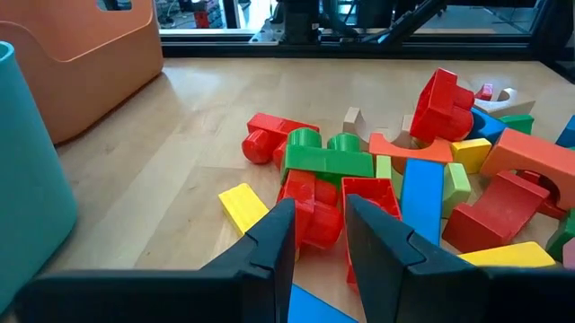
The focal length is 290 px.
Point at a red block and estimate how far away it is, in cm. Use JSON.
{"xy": [483, 225], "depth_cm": 16.3}
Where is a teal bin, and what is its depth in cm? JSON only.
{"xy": [39, 207], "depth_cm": 17.5}
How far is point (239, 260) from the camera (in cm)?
6.2
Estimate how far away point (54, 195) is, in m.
0.186
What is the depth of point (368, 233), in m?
0.078
